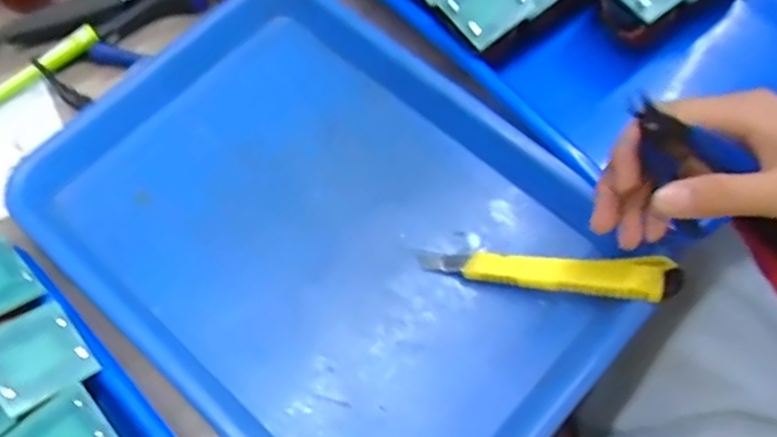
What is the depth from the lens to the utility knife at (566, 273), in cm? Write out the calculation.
Edges: (417, 255), (683, 281)
Real size across the view ≈ 15.1 cm
Size in the image = √((683 - 417)² + (281 - 255)²) = 267 px
Focal length ≈ 630 px
Depth = focal length × real size / size in the image = 630 × 15.1 / 267 = 35.6 cm
